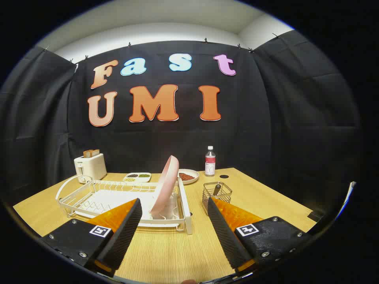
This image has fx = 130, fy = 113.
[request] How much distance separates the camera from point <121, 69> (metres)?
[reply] ~0.80 m
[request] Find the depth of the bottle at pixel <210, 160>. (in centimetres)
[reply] ~72 cm
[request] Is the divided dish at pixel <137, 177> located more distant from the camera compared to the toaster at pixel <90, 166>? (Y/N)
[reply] Y
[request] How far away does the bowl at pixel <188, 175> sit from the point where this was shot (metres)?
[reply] ~0.69 m
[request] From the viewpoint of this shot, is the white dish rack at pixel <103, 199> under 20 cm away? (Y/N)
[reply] N
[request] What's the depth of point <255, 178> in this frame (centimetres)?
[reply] ~95 cm
